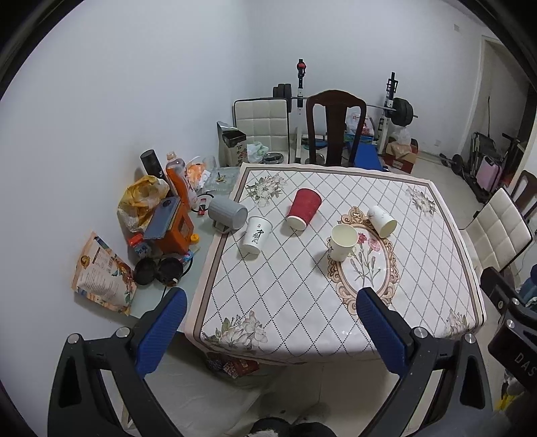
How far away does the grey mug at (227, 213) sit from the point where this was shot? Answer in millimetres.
598

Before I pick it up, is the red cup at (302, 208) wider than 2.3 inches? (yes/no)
yes

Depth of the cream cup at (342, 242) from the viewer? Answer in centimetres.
48.7

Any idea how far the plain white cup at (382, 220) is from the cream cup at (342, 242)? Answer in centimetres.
18.1

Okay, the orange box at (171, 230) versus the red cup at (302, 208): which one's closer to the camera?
orange box

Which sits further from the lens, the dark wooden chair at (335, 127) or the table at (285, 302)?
dark wooden chair

